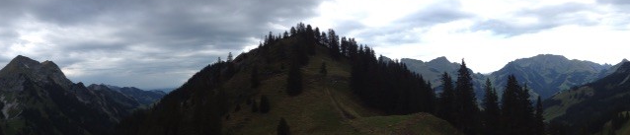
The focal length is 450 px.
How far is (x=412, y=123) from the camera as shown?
3129 inches

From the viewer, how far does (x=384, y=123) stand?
8196 cm

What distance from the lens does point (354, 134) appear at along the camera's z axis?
7828 centimetres

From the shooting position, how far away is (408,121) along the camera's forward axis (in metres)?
81.1

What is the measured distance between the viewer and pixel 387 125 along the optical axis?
79.5 m

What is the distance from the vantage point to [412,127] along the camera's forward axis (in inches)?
2994
